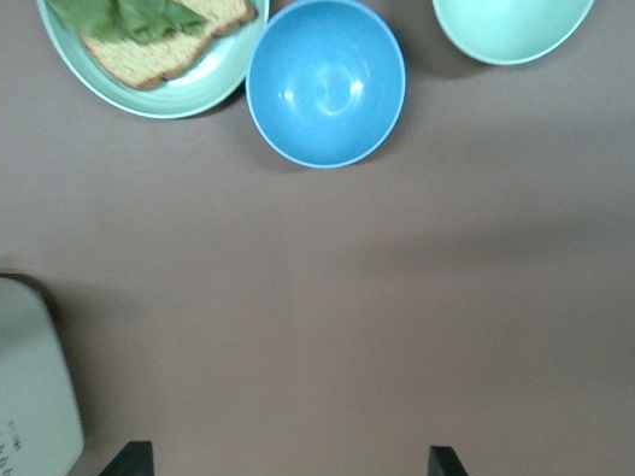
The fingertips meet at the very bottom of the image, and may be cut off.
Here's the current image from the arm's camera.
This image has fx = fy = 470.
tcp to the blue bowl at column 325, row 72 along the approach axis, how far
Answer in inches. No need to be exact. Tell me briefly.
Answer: 12 inches more.
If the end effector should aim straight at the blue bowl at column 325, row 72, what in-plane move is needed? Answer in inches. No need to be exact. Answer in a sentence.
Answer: I'd say 1 inch right and 10 inches up.
